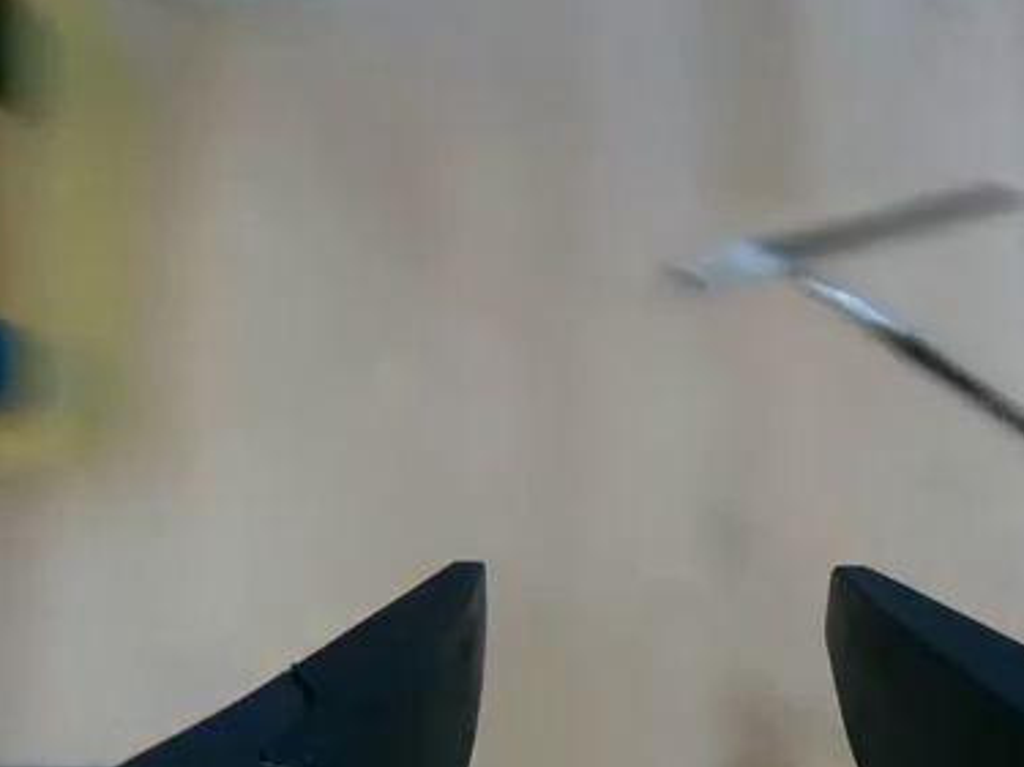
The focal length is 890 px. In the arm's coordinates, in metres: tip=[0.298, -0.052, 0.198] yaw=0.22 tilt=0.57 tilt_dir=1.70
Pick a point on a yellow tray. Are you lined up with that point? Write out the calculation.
Yellow tray: at (28, 170)
Spot straight below the gripper: (571, 632)
Gap right in the picture ≈ -0.203 m
Gap up in the picture ≈ 0.168 m
Picture right, in the arm's axes = (cos(yaw), sin(yaw)) = (cos(0.22), sin(0.22)) = (0.976, 0.218)
Picture up, in the arm's axes = (-sin(yaw), cos(yaw)) = (-0.218, 0.976)
Move = gap right * picture right + gap up * picture up = -0.203 * (0.976, 0.218) + 0.168 * (-0.218, 0.976) = (-0.235, 0.120) m
Goal = tip + move = (0.298, -0.052) + (-0.235, 0.120) = (0.063, 0.068) m
Length of the move = sqrt((-0.235)^2 + 0.120^2) = 0.264 m
Lined up (within 0.02 m)? 0.264 >= 0.02, so no
